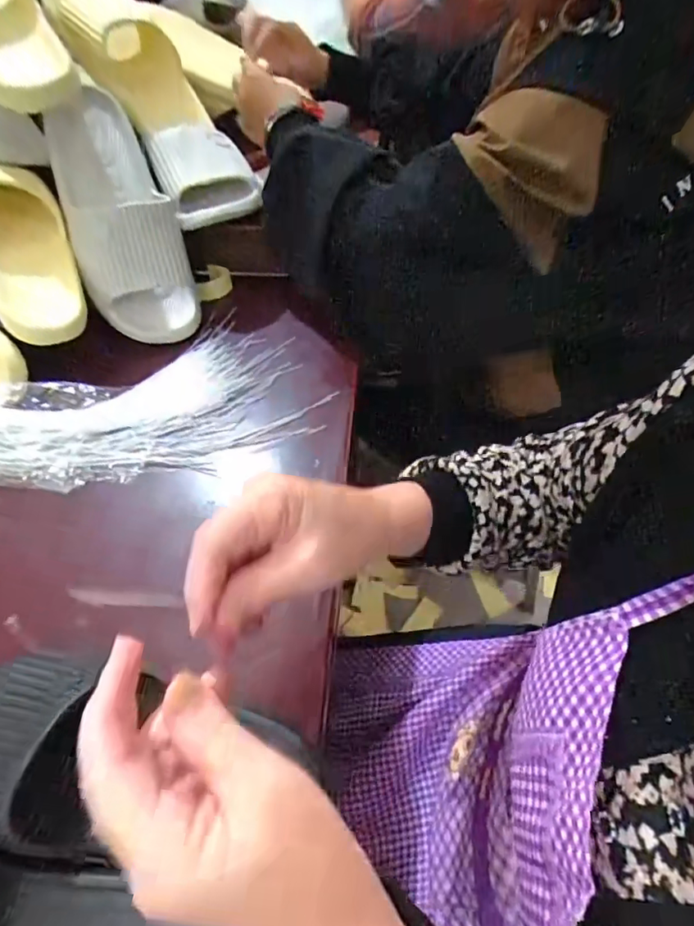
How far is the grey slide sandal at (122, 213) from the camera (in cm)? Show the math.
Edge pixels: (85, 82), (155, 344)
Physical size ≈ 29.0 cm
Size in pixels = √((155 − 85)² + (344 − 82)²) = 271 px
Focal length ≈ 530 px
Depth = focal length × physical size / size in pixels = 530 × 29.0 / 271 = 56.7 cm
